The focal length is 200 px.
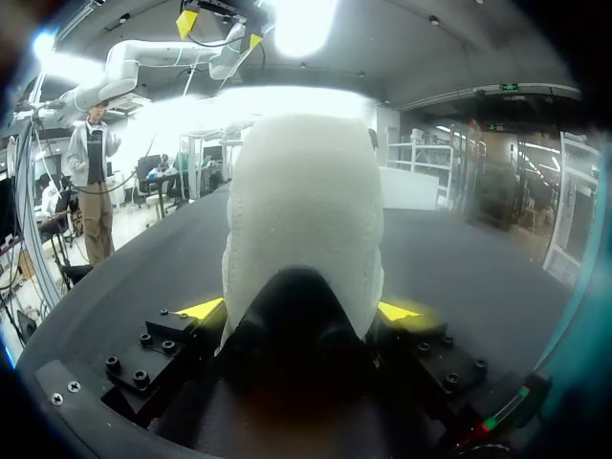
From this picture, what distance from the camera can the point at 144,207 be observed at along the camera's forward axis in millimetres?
3532

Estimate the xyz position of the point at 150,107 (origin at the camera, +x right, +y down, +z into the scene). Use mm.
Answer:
(-3506, -2927, 3080)

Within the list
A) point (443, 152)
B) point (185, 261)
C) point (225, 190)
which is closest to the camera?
point (185, 261)

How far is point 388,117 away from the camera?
13.801ft

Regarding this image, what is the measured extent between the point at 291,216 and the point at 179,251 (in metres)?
0.202

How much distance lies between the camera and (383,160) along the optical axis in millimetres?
4645

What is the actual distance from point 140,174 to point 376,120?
19.455 feet

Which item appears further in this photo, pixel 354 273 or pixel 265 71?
pixel 265 71

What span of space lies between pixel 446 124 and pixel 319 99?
3100 mm

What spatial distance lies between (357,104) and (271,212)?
5.180 meters

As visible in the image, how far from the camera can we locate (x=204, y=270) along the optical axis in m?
0.180

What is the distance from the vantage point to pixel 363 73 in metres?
3.268

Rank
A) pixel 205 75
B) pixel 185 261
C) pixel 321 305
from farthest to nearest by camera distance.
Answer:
pixel 205 75, pixel 185 261, pixel 321 305

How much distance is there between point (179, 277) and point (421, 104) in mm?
5190

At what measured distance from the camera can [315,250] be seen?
0.070 meters

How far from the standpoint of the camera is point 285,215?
0.071m

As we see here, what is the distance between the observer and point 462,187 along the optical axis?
2.457m

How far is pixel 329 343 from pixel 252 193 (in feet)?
0.203

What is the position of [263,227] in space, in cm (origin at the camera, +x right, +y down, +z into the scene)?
(-1.3, -0.2, 7.2)

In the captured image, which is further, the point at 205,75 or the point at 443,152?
the point at 205,75

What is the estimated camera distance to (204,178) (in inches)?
144.88

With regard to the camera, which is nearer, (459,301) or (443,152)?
(459,301)

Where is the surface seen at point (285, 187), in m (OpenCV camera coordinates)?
(-0.005, -0.016, 0.071)
